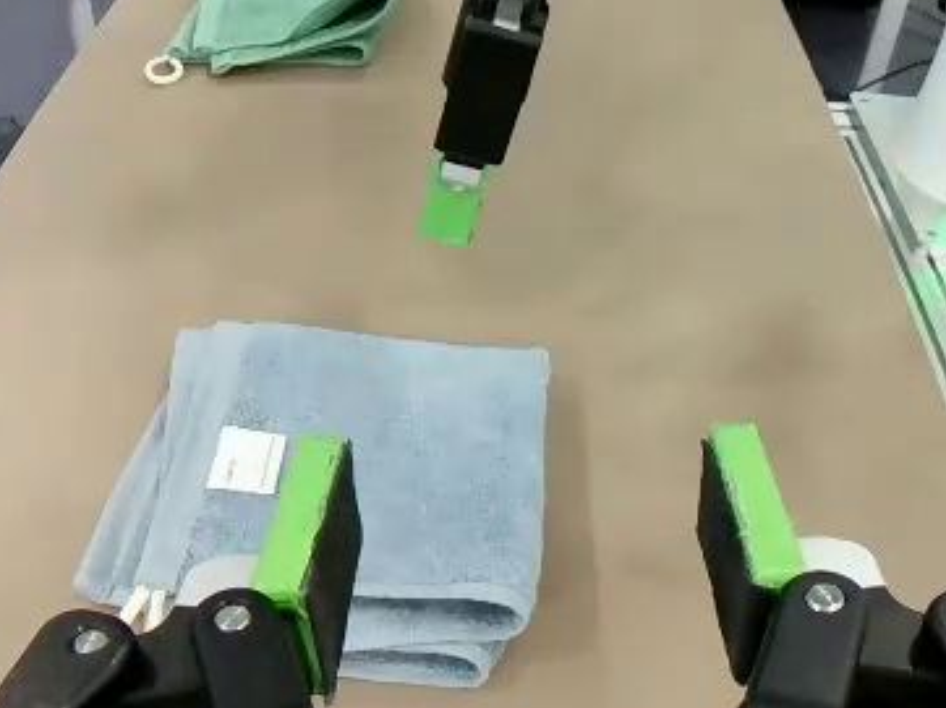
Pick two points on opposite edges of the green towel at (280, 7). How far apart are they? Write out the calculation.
Physical size: about 16.3 cm
Edge pixels: (194, 7), (393, 7)
Size in pixels = 393 - 194 = 199 px
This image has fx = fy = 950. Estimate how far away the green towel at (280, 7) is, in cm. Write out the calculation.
Depth = focal length * physical size / size in pixels = 950 * 16.3 / 199 = 77.8 cm
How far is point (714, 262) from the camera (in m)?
0.563
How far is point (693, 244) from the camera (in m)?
0.575
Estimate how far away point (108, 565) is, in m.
0.384
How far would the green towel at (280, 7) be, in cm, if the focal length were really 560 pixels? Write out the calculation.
Depth = focal length * physical size / size in pixels = 560 * 16.3 / 199 = 45.9 cm
